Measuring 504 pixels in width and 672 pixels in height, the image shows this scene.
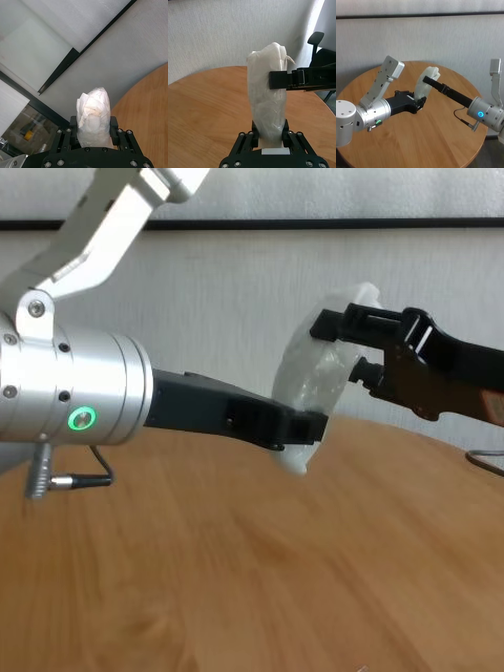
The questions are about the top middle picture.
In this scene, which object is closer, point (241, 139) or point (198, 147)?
point (241, 139)

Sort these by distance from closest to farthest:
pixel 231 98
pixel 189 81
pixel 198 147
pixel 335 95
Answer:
pixel 198 147 < pixel 231 98 < pixel 189 81 < pixel 335 95

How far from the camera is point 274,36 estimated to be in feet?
2.706

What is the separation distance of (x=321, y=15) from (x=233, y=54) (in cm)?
88.4

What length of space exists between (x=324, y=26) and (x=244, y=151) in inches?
50.15

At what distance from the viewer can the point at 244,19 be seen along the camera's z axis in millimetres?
601

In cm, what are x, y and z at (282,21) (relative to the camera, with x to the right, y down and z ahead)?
(18.8, -38.0, 82.0)

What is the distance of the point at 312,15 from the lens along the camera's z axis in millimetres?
1078

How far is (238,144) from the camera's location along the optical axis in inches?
5.18

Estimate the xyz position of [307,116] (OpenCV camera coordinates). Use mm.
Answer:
(149, 89, 360)

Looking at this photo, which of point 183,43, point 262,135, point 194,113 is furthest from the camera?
point 183,43

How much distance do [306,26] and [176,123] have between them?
3.708 ft

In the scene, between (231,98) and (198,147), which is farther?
(231,98)

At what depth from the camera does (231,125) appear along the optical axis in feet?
1.175

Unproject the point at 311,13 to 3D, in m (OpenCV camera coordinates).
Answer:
(0.468, -0.557, 1.053)

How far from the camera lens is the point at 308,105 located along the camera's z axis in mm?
387

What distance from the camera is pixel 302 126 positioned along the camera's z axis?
1.120 ft

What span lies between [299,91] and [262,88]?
0.314m

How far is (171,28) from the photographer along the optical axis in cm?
41.8

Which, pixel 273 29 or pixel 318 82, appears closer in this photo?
pixel 318 82

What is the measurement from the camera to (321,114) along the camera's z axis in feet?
1.185

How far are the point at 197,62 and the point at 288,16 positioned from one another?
62.5cm

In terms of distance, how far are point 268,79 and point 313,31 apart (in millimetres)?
1300
